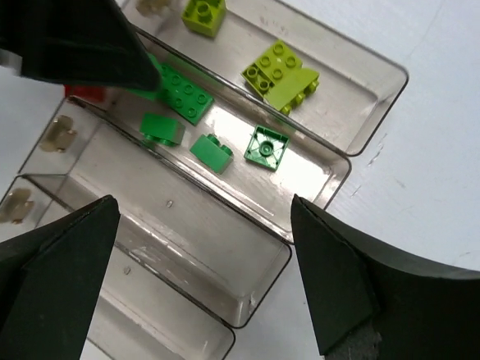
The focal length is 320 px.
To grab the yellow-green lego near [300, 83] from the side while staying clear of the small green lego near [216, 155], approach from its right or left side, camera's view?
right
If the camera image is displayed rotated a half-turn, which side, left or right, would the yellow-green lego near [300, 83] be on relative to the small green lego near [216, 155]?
left
